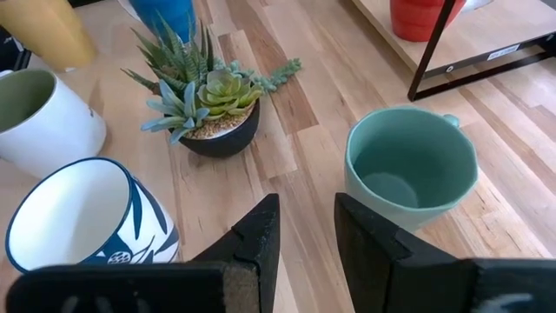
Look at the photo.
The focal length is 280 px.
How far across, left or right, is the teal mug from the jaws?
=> Right by 10.7 cm
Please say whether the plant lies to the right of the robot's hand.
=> No
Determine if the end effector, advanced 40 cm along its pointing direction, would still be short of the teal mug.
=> No
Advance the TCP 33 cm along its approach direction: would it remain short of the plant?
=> No
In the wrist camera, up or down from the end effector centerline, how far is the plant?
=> Up by 1.1 cm
